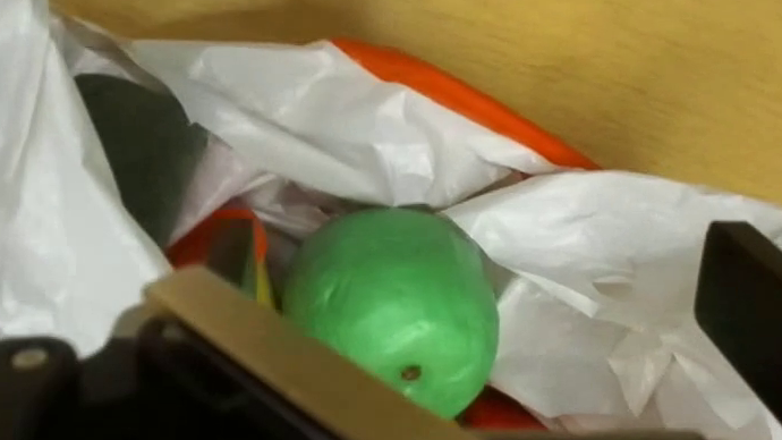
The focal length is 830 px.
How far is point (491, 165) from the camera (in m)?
0.316
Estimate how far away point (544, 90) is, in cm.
34.8
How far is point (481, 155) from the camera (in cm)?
31.4
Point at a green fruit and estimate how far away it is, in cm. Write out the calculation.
Pixel: (389, 290)
Edge pixels: (312, 235), (495, 351)
Apparent size = sqrt((495 - 312)^2 + (351 - 235)^2) = 217 px
True size ≈ 7.5 cm
Distance from the camera = focal length * true size / apparent size = 830 * 7.5 / 217 = 28.7 cm
